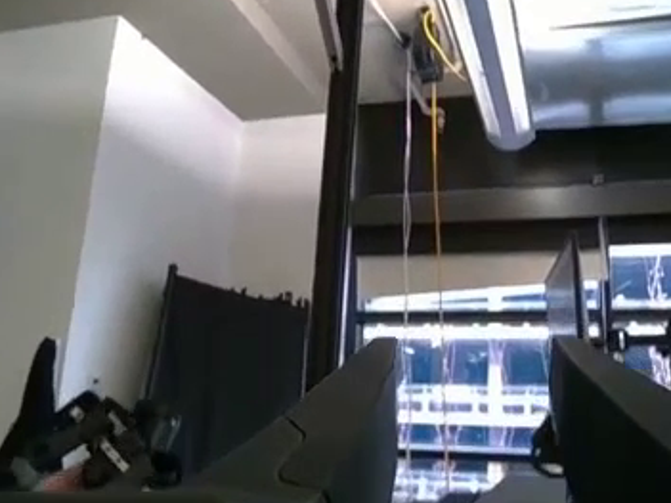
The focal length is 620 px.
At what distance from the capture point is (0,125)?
3.372 metres

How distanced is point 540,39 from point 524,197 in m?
1.055

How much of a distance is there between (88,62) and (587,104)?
8.499ft

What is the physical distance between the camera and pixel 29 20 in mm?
3347

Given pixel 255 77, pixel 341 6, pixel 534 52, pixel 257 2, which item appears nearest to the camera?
pixel 341 6

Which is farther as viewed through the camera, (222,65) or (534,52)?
(222,65)

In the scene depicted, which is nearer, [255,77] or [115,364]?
[115,364]

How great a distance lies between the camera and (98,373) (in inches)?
121.90

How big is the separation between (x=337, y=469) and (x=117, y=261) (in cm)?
333.9

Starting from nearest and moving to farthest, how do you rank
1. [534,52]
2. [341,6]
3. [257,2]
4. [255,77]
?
[341,6]
[534,52]
[257,2]
[255,77]

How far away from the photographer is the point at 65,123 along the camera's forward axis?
10.590 feet

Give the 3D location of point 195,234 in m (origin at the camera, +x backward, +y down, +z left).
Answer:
(-3.754, -0.101, 0.791)

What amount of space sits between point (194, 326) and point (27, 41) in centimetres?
170.7

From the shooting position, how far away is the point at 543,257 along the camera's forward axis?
11.559ft

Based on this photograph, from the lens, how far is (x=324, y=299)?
843 mm

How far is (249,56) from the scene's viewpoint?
347.8 centimetres

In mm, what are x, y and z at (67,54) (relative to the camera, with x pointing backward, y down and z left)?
(-3332, -994, 1329)

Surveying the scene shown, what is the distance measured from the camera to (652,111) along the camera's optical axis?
10.579 feet

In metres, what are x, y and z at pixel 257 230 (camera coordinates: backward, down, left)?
(-3.951, -0.131, 0.466)

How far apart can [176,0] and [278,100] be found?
897 millimetres

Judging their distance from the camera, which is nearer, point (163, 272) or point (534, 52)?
point (534, 52)

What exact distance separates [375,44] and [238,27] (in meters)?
0.802

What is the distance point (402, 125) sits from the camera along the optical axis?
13.121ft
